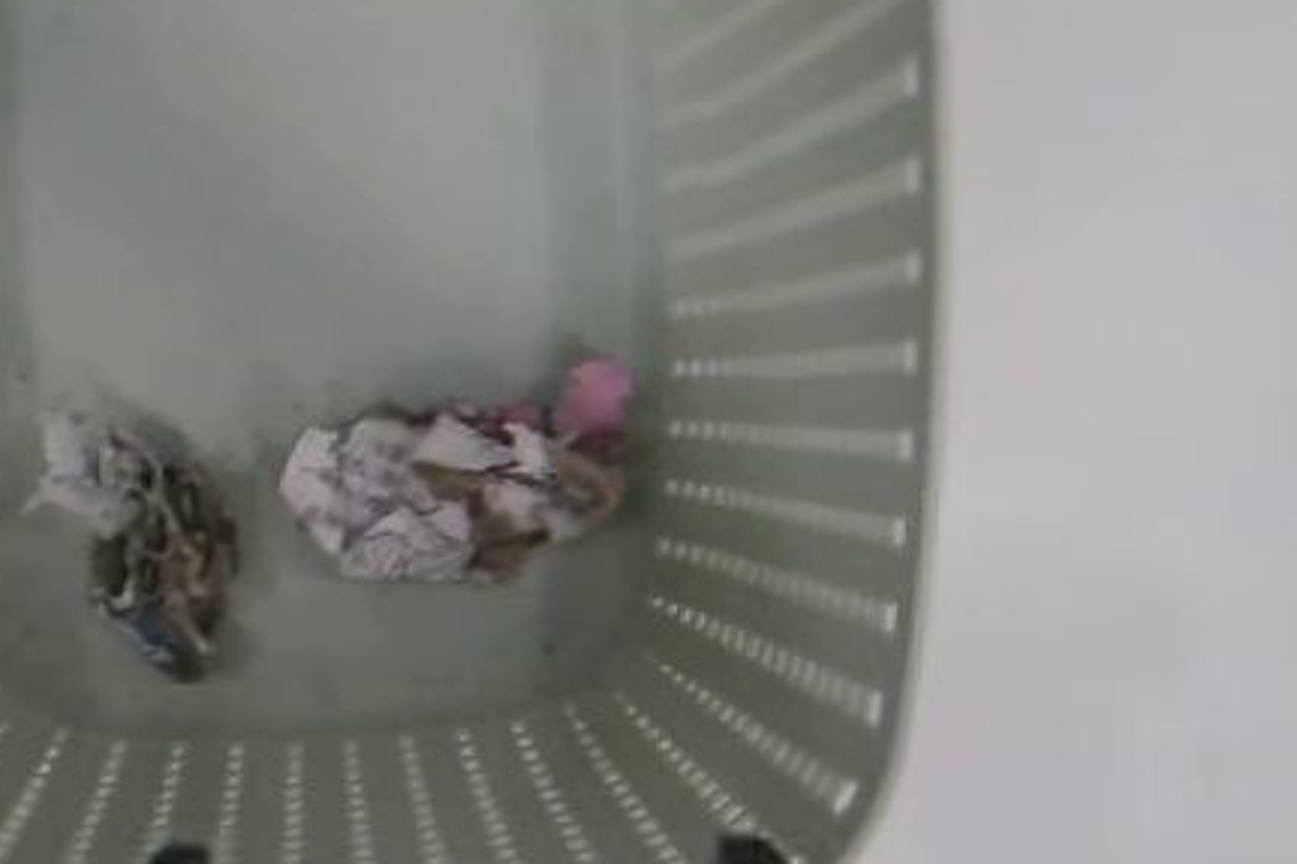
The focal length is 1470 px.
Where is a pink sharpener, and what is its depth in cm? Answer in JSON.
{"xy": [594, 398], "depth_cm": 25.3}
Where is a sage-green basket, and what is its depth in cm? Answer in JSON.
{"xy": [248, 814], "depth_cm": 23.6}
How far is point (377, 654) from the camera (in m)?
0.268
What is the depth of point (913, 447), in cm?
18.6
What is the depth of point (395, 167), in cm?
25.9
